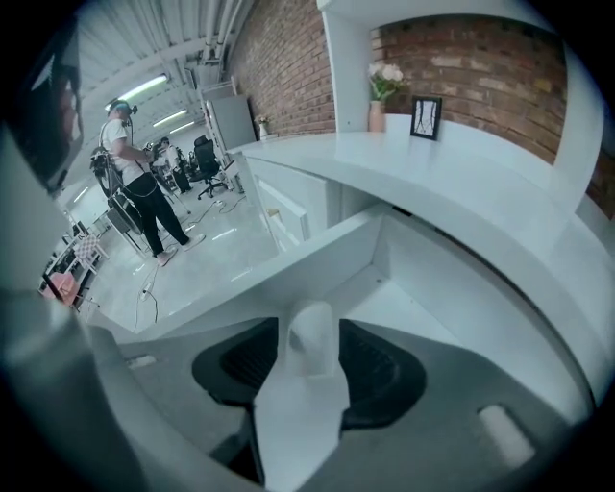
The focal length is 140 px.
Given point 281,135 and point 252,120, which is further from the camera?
point 252,120

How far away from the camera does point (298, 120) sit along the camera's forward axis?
107.7 cm

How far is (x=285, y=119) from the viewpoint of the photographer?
1211 mm

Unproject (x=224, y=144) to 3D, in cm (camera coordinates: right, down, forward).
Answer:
(-126.4, -151.1, 173.1)

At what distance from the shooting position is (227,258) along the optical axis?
1.17 m

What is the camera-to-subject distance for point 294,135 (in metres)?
1.24

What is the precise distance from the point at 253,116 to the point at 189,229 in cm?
194.5

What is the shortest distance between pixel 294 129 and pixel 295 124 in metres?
0.06

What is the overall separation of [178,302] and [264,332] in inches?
51.80

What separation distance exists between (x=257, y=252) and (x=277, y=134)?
1471 mm

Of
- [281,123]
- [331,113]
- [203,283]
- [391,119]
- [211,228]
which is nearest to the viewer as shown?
[391,119]

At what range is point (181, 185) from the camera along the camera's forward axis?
2965 millimetres

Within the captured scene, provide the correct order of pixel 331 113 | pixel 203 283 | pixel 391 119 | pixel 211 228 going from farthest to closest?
pixel 211 228 → pixel 203 283 → pixel 331 113 → pixel 391 119

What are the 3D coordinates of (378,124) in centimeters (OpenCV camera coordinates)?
(29.7, -52.4, 48.5)

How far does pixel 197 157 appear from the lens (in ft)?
7.50

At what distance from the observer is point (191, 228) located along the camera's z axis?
1.66 meters

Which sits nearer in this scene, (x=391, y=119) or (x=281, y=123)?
(x=391, y=119)

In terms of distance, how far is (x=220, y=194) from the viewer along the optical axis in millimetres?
2454

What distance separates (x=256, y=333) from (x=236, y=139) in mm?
2626

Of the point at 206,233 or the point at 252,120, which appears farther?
the point at 252,120

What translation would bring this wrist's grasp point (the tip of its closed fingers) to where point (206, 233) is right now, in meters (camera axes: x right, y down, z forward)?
(-1.214, -0.205, 1.405)

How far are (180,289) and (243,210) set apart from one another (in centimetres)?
119.0

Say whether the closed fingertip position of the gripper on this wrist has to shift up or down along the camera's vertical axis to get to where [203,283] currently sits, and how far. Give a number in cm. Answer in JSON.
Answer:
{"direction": "down", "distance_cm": 24.8}

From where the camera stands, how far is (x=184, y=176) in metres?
2.93

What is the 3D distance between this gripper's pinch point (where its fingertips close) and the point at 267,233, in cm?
133.1

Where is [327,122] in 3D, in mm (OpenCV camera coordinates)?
(127, -876, 847)

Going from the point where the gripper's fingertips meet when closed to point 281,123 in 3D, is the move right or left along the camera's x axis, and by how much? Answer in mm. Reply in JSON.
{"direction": "left", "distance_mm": 306}
